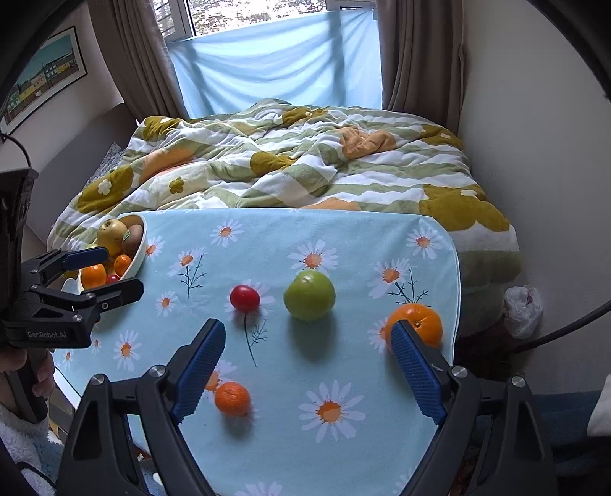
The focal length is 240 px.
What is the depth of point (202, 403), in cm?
20.7
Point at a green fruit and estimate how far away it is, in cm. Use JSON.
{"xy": [310, 295], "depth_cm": 22.2}
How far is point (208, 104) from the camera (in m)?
1.279
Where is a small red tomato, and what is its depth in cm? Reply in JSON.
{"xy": [244, 298], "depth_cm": 25.4}
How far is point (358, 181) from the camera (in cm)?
66.7
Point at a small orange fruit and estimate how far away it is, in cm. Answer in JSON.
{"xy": [232, 398], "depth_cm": 18.4}
